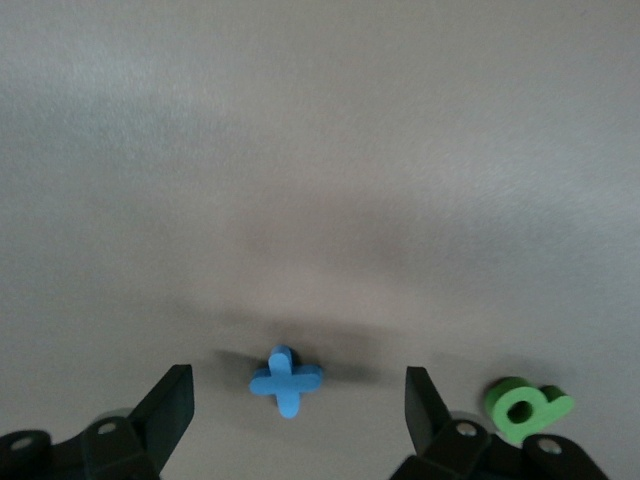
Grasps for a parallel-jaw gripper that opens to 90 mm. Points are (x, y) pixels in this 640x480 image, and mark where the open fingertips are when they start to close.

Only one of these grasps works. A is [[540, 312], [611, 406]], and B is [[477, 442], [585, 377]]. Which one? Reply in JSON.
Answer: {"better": "B", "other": "misses"}

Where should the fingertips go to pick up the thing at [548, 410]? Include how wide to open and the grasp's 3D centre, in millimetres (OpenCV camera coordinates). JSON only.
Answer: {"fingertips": [[483, 433], [568, 370]], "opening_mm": 46, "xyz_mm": [89, 70, 170]}

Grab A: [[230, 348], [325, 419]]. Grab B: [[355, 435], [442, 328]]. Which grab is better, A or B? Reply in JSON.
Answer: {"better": "A", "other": "misses"}

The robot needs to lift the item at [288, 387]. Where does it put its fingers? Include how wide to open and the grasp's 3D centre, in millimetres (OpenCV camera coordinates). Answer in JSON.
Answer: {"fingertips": [[241, 345], [328, 407]], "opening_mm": 47, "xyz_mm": [-16, 57, 166]}

